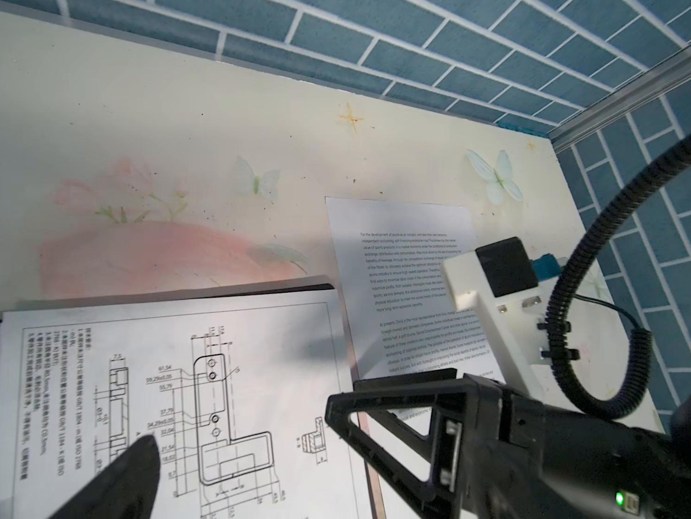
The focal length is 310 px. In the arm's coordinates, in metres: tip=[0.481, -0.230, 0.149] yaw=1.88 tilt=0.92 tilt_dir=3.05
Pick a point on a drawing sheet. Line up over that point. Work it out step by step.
Drawing sheet: pixel (262, 371)
Spot straight below the gripper: (216, 414)
Gap right in the picture ~ 0.030 m
Gap up in the picture ~ 0.025 m
Picture right, in the arm's axes = (cos(yaw), sin(yaw)) = (cos(1.88), sin(1.88)) = (-0.304, 0.953)
Picture up, in the arm's axes = (-sin(yaw), cos(yaw)) = (-0.953, -0.304)
Move = gap right * picture right + gap up * picture up = 0.030 * (-0.304, 0.953) + 0.025 * (-0.953, -0.304) = (-0.033, 0.021) m
Goal = tip + move = (0.481, -0.230) + (-0.033, 0.021) = (0.448, -0.209) m
Distance to move = sqrt((-0.033)**2 + 0.021**2) = 0.039 m
Lined up to begin with (within 0.02 m)? 0.039 >= 0.02, so no
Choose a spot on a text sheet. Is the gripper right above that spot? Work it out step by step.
Text sheet: pixel (407, 275)
Spot straight below the gripper: (216, 414)
Gap right in the picture ~ 0.182 m
Gap up in the picture ~ 0.114 m
Picture right, in the arm's axes = (cos(yaw), sin(yaw)) = (cos(1.88), sin(1.88)) = (-0.304, 0.953)
Picture up, in the arm's axes = (-sin(yaw), cos(yaw)) = (-0.953, -0.304)
Move = gap right * picture right + gap up * picture up = 0.182 * (-0.304, 0.953) + 0.114 * (-0.953, -0.304) = (-0.164, 0.139) m
Goal = tip + move = (0.481, -0.230) + (-0.164, 0.139) = (0.317, -0.091) m
Distance to move = sqrt((-0.164)**2 + 0.139**2) = 0.215 m
Lined up (within 0.02 m)? 0.215 >= 0.02, so no
